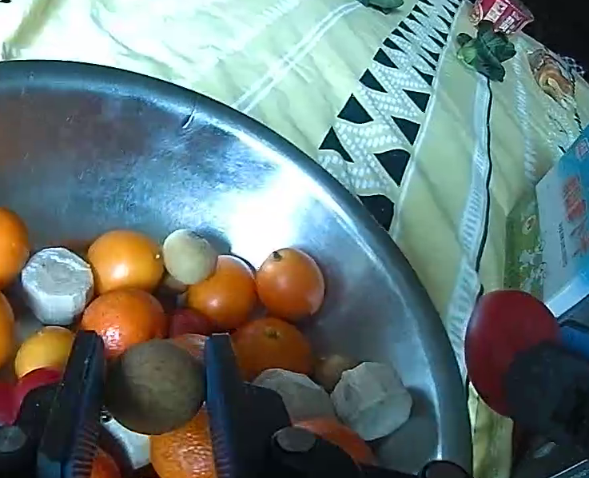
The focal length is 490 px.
The camera sees the point at [444, 432] at a depth of 20 cm.
The camera sees the point at [262, 408] at a depth of 9 cm.
The camera sees the point at [458, 185] at a depth of 45 cm.
The camera sees the point at [74, 373] at a depth of 9 cm.
